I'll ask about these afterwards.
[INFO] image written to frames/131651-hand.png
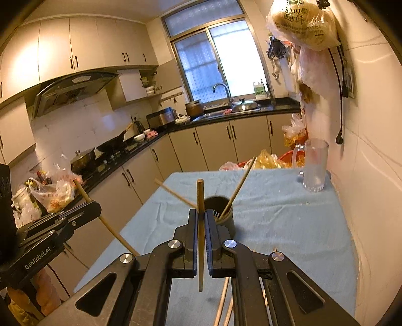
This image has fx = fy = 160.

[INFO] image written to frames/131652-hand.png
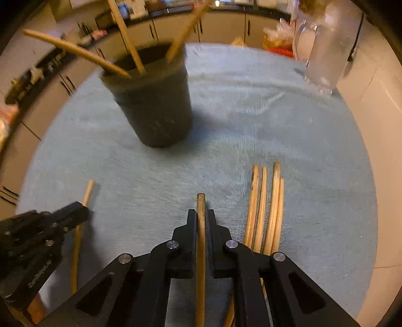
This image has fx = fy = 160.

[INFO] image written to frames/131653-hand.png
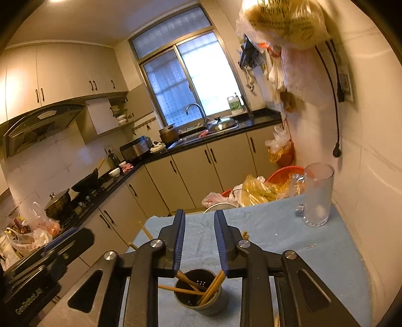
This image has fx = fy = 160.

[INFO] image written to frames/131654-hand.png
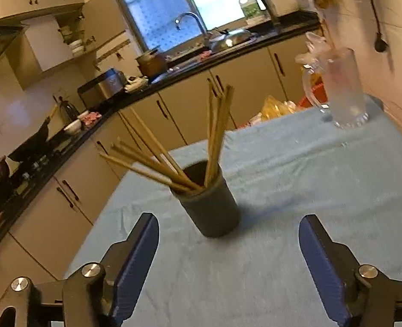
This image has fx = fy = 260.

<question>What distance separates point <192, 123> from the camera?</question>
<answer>Approximately 1.73 meters.</answer>
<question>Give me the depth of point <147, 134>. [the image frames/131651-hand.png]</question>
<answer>Approximately 1.71 meters.</answer>
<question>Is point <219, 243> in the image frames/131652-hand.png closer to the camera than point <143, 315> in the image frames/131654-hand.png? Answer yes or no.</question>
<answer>Yes.</answer>
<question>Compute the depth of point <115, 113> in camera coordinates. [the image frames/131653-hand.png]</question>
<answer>Approximately 1.74 meters.</answer>
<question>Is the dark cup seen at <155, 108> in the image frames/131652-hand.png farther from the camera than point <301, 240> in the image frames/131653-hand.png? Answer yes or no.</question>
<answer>No.</answer>
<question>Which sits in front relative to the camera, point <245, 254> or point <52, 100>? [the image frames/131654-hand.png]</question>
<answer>Point <245, 254>.</answer>
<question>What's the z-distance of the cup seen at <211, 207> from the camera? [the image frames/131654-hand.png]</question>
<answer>Approximately 0.38 meters.</answer>
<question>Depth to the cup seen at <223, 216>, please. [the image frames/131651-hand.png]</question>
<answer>Approximately 0.31 meters.</answer>
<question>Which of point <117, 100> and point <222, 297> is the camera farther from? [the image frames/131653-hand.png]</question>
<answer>Point <117, 100>.</answer>
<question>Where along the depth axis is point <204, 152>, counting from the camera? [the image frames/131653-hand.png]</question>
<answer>Approximately 1.41 meters.</answer>
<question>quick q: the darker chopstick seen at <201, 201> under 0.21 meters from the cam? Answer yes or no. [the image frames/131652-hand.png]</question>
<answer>Yes.</answer>
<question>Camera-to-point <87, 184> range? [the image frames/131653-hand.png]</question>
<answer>Approximately 1.11 meters.</answer>
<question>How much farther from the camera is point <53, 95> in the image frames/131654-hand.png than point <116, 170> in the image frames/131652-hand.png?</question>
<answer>1.70 meters.</answer>
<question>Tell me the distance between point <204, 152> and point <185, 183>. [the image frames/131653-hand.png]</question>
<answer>Approximately 0.41 meters.</answer>
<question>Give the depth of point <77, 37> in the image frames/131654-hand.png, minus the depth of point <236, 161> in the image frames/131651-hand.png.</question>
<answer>0.35 meters.</answer>
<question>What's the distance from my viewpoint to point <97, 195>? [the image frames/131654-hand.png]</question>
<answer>Approximately 1.43 meters.</answer>
